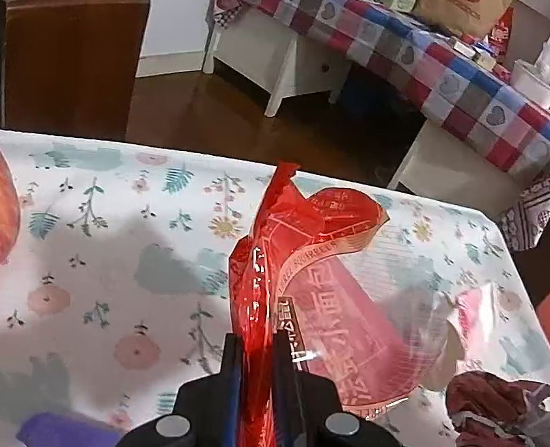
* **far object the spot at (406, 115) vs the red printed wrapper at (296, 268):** The spot at (406, 115).
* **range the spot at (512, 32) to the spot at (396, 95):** 0.60 m.
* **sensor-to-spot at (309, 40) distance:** 1.34 m.
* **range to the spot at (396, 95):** 1.68 m.
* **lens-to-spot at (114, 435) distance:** 0.16 m.
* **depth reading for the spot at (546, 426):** 0.14 m.
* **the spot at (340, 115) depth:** 1.71 m.
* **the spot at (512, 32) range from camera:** 1.43 m.
